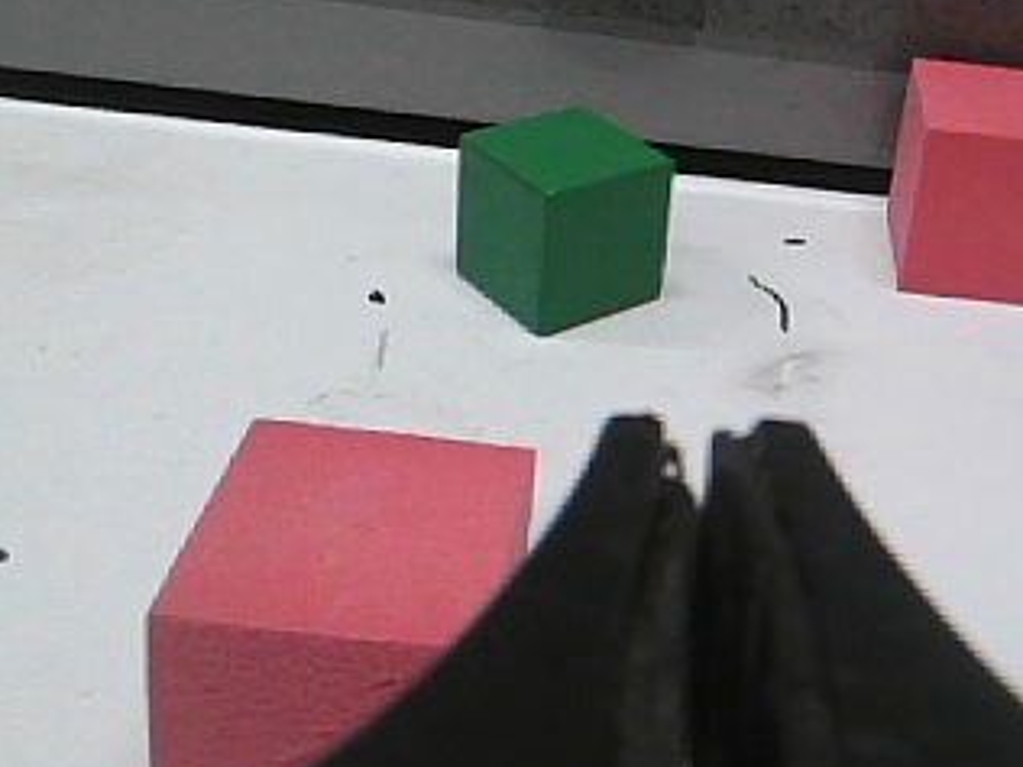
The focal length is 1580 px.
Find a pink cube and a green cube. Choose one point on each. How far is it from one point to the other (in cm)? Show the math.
Pink cube: pixel (998, 147), depth ~ 49.7 cm
Green cube: pixel (561, 192), depth ~ 45.6 cm
Difference across the image ~ 13.3 cm
Depth difference = 49.7 - 45.6 = 4.1 cm
Distance = sqrt(difference across the image**2 + depth difference**2) = sqrt(13.3**2 + 4.1**2) = 13.9 cm
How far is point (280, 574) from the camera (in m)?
0.28
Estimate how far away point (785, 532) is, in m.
0.10
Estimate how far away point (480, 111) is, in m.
0.58
